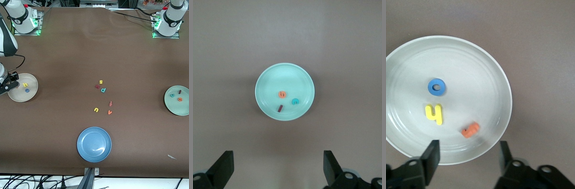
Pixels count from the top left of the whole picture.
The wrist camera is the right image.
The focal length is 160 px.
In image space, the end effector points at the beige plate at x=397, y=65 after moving up.
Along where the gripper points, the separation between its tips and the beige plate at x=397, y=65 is 6.5 cm.
